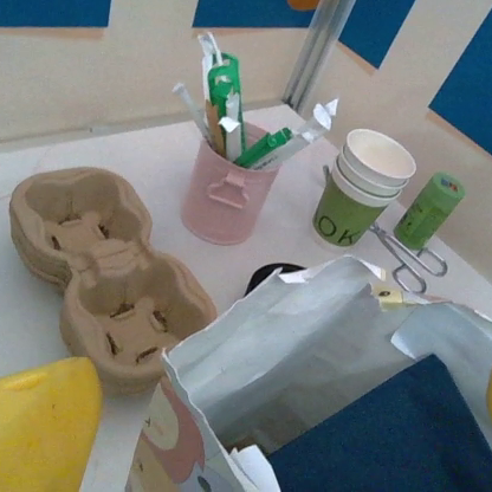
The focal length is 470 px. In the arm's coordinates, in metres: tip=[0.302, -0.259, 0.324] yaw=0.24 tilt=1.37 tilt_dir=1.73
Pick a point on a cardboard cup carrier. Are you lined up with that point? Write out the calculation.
Cardboard cup carrier: at (102, 267)
Going straight down, the gripper lands at: (226, 478)
Offset right in the picture: about -0.078 m
Offset up in the picture: about 0.212 m
Picture right, in the arm's axes = (cos(yaw), sin(yaw)) = (cos(0.24), sin(0.24)) = (0.971, 0.238)
Picture up, in the arm's axes = (-sin(yaw), cos(yaw)) = (-0.238, 0.971)
Move = offset right * picture right + offset up * picture up = -0.078 * (0.971, 0.238) + 0.212 * (-0.238, 0.971) = (-0.126, 0.187) m
Target = tip + move = (0.302, -0.259) + (-0.126, 0.187) = (0.176, -0.072) m
Length of the move = sqrt((-0.126)^2 + 0.187^2) = 0.225 m
Lined up (within 0.02 m)? 0.225 >= 0.02, so no
